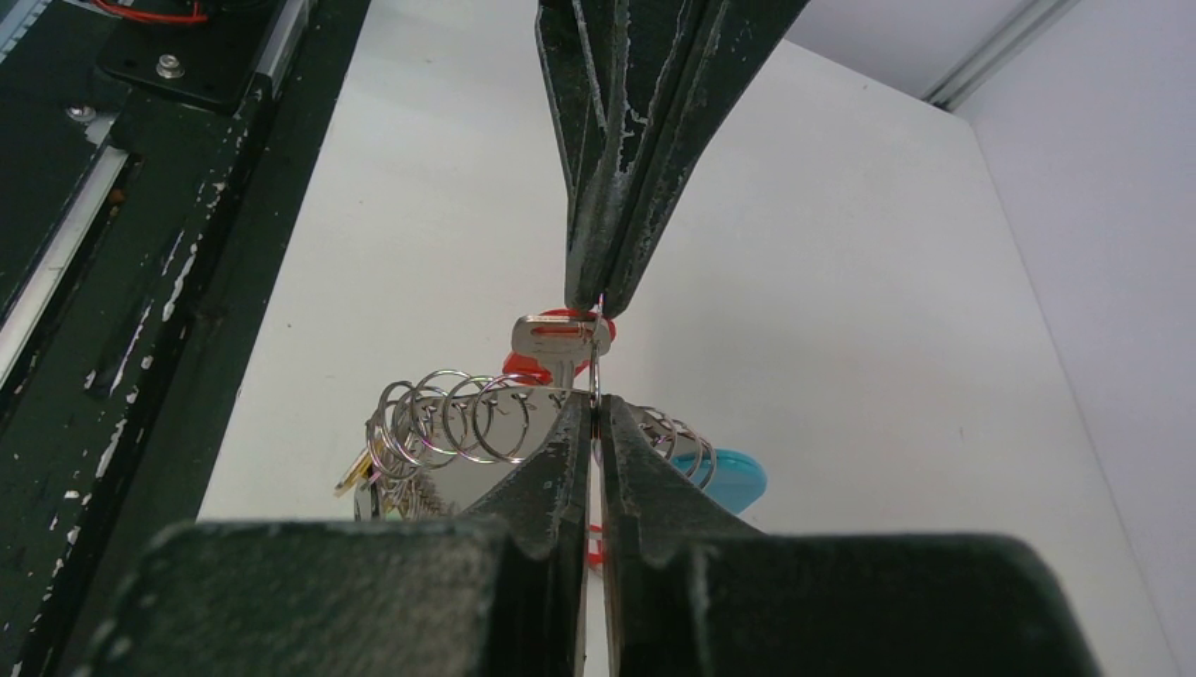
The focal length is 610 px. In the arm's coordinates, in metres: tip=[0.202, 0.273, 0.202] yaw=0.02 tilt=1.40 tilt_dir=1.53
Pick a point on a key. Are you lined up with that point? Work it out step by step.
Key: at (554, 339)
Where the gripper would land, going straight down: (459, 544)
Offset right in the picture ≈ -0.015 m (measured in the arm's xy plane; from this camera angle, the point appears right of the landing spot)
Offset up in the picture ≈ 0.010 m
Picture right, in the arm's axes = (cos(yaw), sin(yaw)) = (cos(0.02), sin(0.02)) = (1.000, 0.020)
Picture up, in the arm's axes = (-sin(yaw), cos(yaw)) = (-0.020, 1.000)
Move = offset right × picture right + offset up × picture up = -0.015 × (1.000, 0.020) + 0.010 × (-0.020, 1.000) = (-0.015, 0.010) m
Target = tip + move = (0.202, 0.273) + (-0.015, 0.010) = (0.187, 0.283) m
Distance to move = √((-0.015)² + 0.010²) = 0.018 m
Lined up (within 0.02 m)? 0.018 < 0.02, so yes
